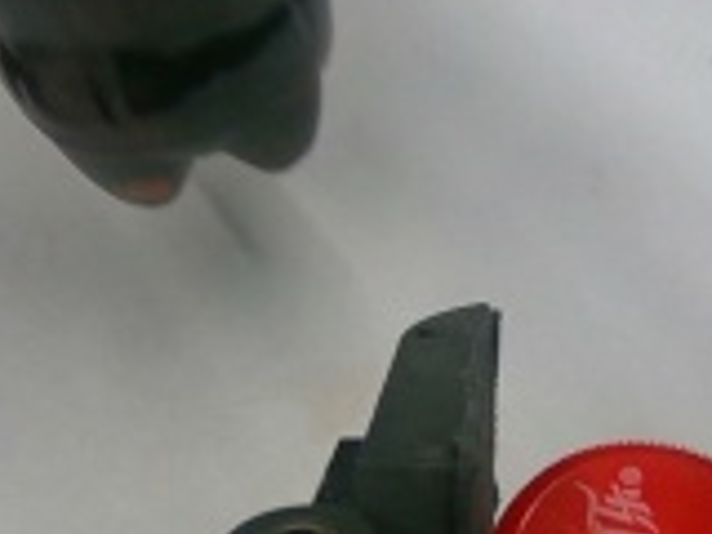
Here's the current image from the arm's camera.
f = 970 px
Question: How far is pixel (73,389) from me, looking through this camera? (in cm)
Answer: Seen from the camera, pixel (73,389) lies at a depth of 23.3 cm.

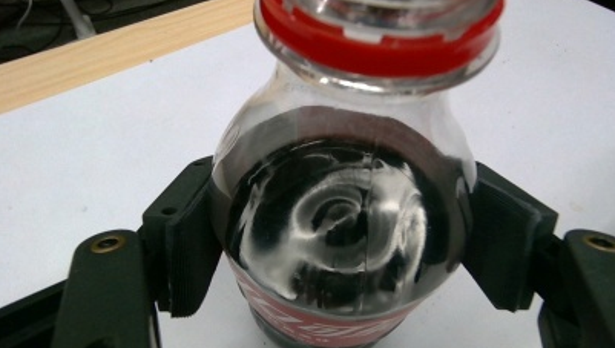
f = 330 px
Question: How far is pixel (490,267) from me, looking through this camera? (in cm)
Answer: Seen from the camera, pixel (490,267) lies at a depth of 8.6 cm.

